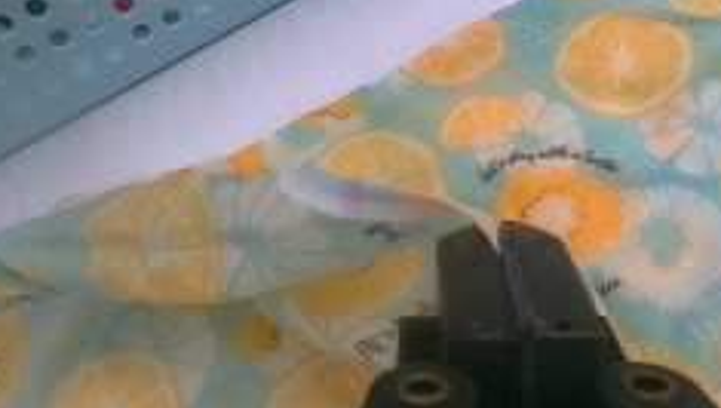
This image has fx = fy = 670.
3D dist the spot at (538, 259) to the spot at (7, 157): 28.2 cm
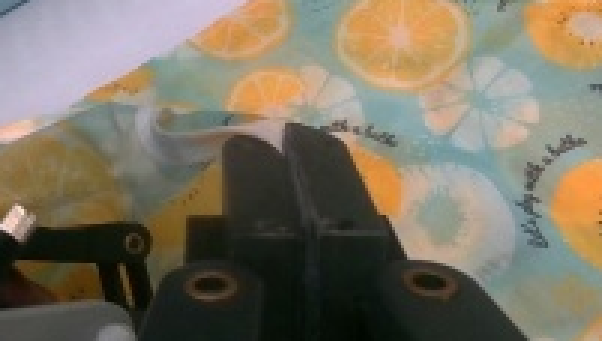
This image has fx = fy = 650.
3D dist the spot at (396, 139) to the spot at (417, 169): 1.5 cm
